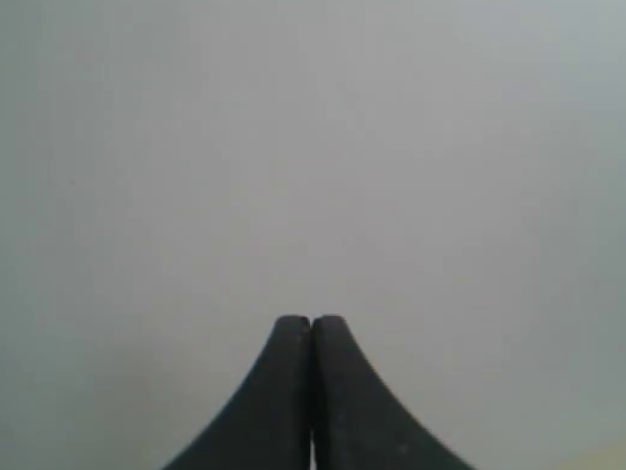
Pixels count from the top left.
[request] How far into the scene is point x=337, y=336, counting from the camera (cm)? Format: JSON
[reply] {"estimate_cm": 10.7}
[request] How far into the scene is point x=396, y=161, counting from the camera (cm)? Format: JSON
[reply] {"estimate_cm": 57.1}
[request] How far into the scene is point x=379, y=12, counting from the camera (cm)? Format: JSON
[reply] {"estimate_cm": 53.7}
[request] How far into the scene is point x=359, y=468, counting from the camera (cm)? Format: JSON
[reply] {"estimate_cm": 7.0}
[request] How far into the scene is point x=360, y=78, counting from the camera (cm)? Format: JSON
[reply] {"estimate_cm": 54.7}
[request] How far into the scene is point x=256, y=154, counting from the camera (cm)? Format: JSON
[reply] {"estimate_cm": 54.6}
